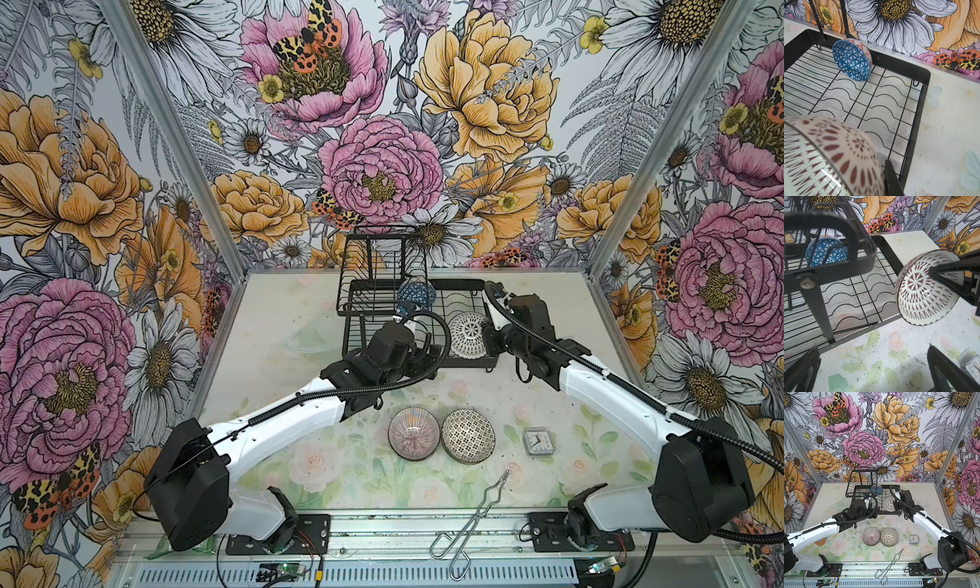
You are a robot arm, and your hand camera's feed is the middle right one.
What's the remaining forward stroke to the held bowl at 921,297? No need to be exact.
13 centimetres along the approach axis.

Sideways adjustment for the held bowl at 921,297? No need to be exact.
My estimate is 10 centimetres right.

